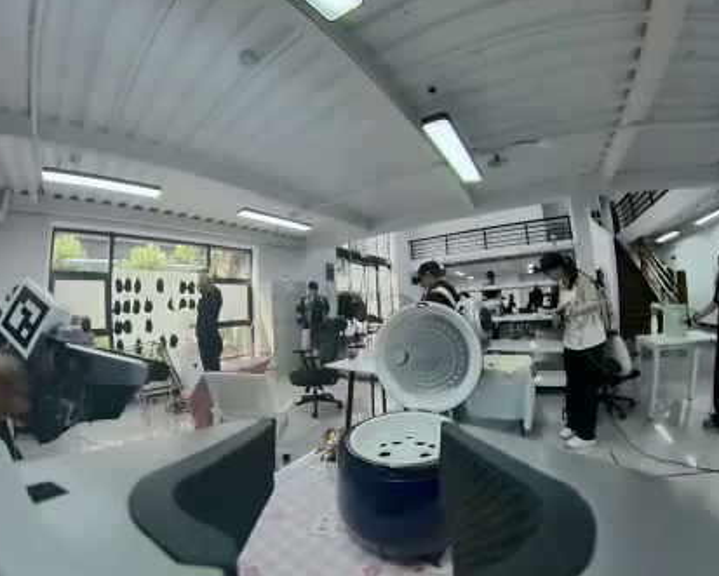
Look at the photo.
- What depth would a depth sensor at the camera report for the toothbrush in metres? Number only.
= Not visible
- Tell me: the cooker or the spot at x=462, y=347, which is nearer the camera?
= cooker
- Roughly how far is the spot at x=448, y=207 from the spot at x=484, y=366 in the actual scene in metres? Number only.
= 2.67
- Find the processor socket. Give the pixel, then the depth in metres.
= Processor socket not visible
